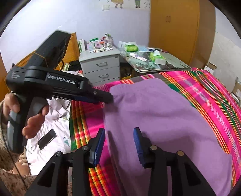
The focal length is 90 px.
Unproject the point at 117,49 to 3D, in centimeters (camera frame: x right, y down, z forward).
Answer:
(-2.5, -59.2, 84.8)

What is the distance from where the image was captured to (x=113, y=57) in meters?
0.816

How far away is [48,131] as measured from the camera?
0.462 m

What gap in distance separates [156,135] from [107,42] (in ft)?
3.544

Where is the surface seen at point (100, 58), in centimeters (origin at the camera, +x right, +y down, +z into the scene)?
(-18.0, -45.2, 79.4)

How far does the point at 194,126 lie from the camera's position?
12.6 cm

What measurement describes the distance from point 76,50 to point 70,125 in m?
1.073

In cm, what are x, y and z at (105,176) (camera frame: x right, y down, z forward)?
(-2.1, 10.8, 10.9)

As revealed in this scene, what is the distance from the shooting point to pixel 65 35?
0.092m

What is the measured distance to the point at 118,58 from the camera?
835mm

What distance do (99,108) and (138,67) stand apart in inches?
19.16

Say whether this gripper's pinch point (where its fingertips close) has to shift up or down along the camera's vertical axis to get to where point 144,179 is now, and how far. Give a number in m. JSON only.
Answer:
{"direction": "down", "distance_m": 0.066}

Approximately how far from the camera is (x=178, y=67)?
23.93 inches

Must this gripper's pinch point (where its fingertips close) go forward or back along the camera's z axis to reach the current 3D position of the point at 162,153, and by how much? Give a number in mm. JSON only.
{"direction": "back", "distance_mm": 63}

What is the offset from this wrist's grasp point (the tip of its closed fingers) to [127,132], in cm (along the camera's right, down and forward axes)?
(1.2, 0.6, 1.4)

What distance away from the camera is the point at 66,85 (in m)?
0.087

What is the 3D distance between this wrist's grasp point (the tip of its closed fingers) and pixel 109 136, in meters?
0.025

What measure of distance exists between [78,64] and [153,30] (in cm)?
116.4

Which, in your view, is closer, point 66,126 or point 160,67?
point 66,126

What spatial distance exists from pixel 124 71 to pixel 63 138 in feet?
3.560

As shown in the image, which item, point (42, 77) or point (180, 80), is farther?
point (180, 80)

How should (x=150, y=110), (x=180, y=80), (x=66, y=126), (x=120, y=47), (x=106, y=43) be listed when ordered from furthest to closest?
(x=120, y=47)
(x=106, y=43)
(x=66, y=126)
(x=180, y=80)
(x=150, y=110)

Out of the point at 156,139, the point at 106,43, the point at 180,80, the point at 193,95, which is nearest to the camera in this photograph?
the point at 156,139

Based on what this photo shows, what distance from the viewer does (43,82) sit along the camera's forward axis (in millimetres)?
71

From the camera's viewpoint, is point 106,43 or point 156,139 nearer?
point 156,139

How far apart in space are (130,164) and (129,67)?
4.192 feet

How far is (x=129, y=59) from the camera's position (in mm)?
666
